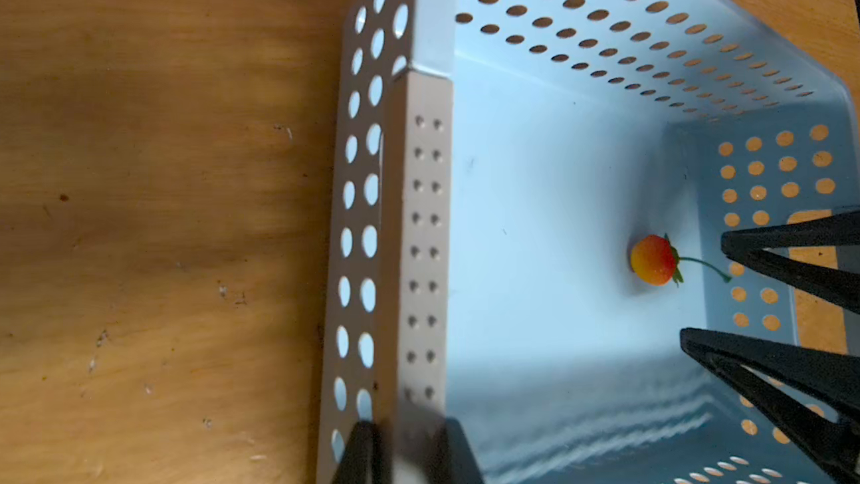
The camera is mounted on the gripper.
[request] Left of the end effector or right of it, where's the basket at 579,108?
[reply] Right.
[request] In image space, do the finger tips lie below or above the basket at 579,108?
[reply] Below.
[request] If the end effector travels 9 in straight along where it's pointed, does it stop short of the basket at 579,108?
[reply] No.
